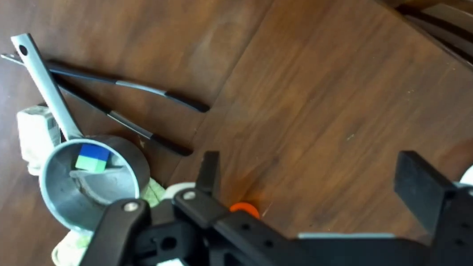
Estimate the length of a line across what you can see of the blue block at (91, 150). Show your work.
True size ~ 4.3 cm
Endpoints: (81, 148), (109, 155)
Size in pixels = sqrt((109 - 81)**2 + (155 - 148)**2) = 29 px
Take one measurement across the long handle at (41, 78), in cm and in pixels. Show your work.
True size ~ 14.9 cm
Endpoints: (19, 35), (73, 138)
Size in pixels = sqrt((73 - 19)**2 + (138 - 35)**2) = 116 px
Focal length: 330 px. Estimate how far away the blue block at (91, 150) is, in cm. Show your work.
Depth = focal length * true size / size in pixels = 330 * 4.3 / 29 = 48.9 cm
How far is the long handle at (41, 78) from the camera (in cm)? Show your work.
Depth = focal length * true size / size in pixels = 330 * 14.9 / 116 = 42.4 cm
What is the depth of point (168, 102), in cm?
52.7
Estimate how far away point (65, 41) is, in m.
0.499
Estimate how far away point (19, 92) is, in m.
0.533
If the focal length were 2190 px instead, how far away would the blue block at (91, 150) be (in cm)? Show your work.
Depth = focal length * true size / size in pixels = 2190 * 4.3 / 29 = 324.7 cm
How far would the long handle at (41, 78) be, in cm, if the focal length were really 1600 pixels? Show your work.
Depth = focal length * true size / size in pixels = 1600 * 14.9 / 116 = 205.5 cm
